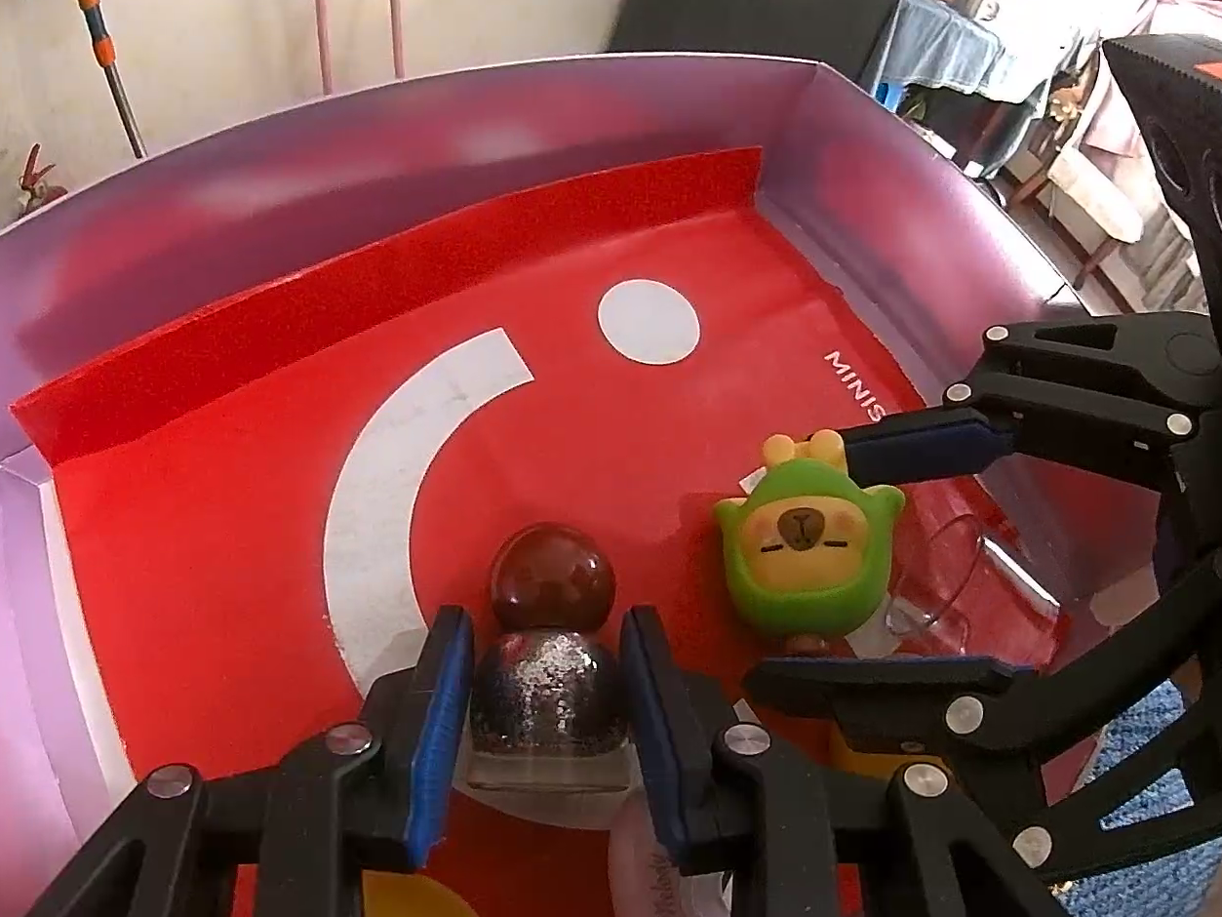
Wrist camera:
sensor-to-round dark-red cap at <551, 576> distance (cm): 11.7
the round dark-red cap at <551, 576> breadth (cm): 2.5
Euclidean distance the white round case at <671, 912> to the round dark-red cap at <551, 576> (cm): 7.0
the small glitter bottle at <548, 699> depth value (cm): 10.2
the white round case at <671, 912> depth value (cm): 8.5
